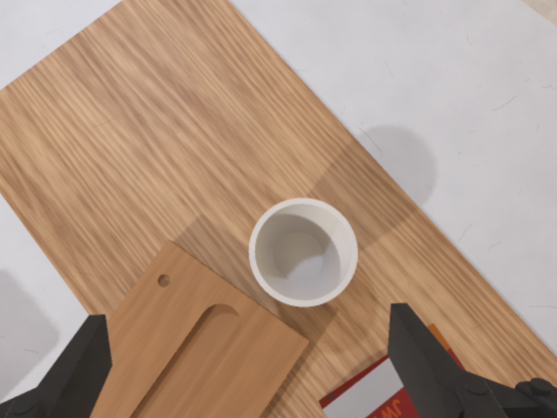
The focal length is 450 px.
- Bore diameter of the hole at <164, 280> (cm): 1
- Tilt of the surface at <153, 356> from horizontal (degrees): 0
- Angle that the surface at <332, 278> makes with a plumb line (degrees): 15
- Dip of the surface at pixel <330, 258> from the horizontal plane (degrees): 71
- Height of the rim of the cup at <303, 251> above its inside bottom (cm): 5
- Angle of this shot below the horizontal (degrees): 80
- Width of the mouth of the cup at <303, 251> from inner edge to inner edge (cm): 6
